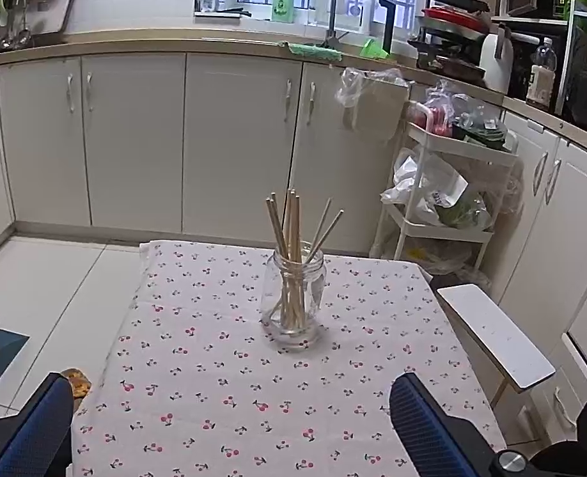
1. Estimate the distance between the camera and point (506, 265).
The depth is 120.4 centimetres.
2. Which is closer to where the photo was taken from, the cherry-print cloth at (233, 426) or point (59, 13)?
The cherry-print cloth at (233, 426), I think.
3. Depth estimate for point (229, 156), please.
129.5 centimetres, roughly.
4. Which is more close to camera, point (200, 314) or point (81, 206)?
It's point (200, 314).
5. In three-dimensional space, how far apart are the cherry-print cloth at (233, 426) and point (59, 13)?
Somewhere around 180.1 centimetres.
6. In this picture, how far from the camera is point (302, 73)?
Its depth is about 117.1 centimetres.
